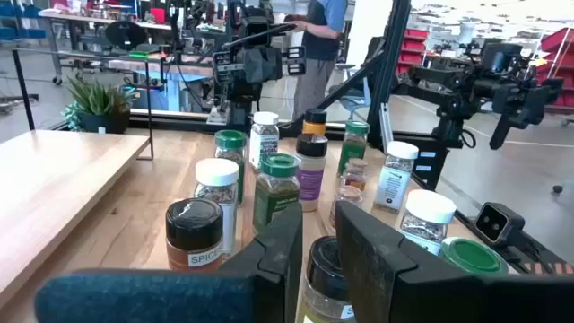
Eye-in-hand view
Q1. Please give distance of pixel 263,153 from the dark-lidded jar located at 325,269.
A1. 36.9 centimeters.

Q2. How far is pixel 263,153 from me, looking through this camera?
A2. 54.0 centimeters.

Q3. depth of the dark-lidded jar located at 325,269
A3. 18.8 centimeters.

